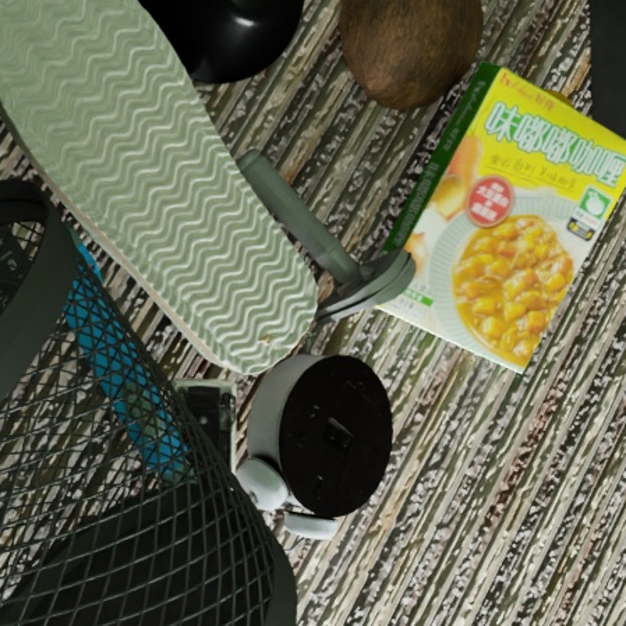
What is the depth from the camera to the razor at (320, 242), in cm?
75.7
